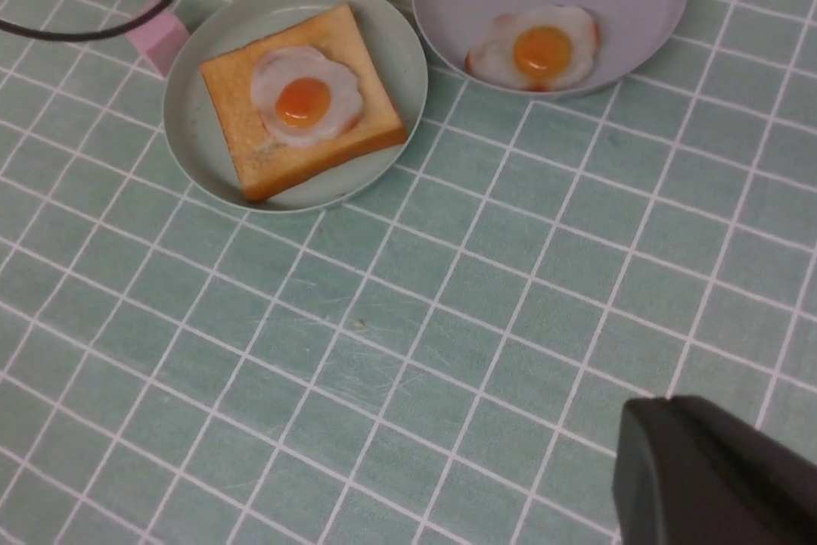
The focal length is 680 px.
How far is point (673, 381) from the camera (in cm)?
39.6
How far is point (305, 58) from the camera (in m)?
0.477
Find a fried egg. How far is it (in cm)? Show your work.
Position in the image: (535, 50)
Edges: (470, 48), (597, 48)
Span in pixels = 597 - 470 = 127 px
True span ~ 8.7 cm
Distance from the camera = focal length * true span / span in pixels = 680 * 8.7 / 127 = 46.6 cm
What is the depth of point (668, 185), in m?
0.437
